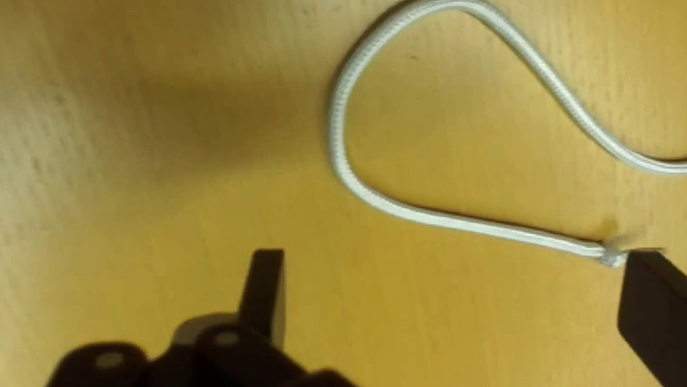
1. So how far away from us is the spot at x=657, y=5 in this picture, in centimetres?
Its depth is about 28.2 cm.
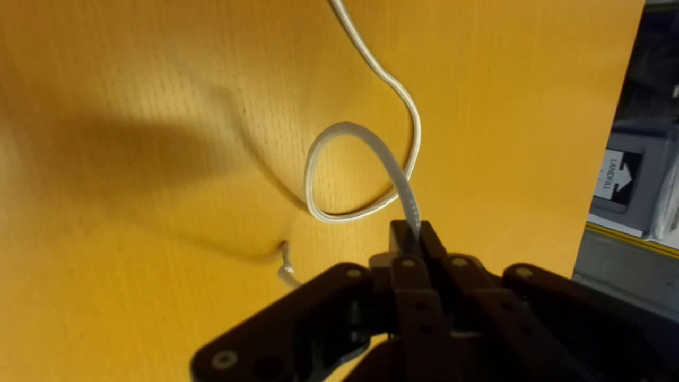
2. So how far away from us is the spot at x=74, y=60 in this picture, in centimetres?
Its depth is about 18.8 cm.
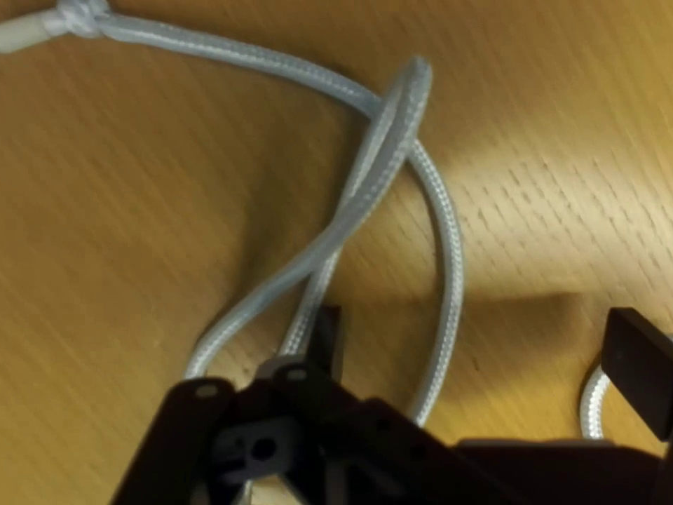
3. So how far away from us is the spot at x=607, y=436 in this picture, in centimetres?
Its depth is about 17.8 cm.
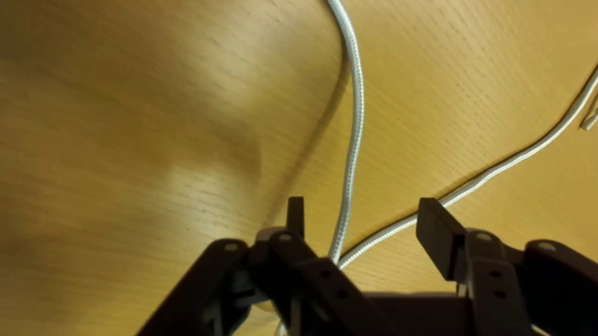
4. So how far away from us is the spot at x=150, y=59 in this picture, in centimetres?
Its depth is about 14.8 cm.
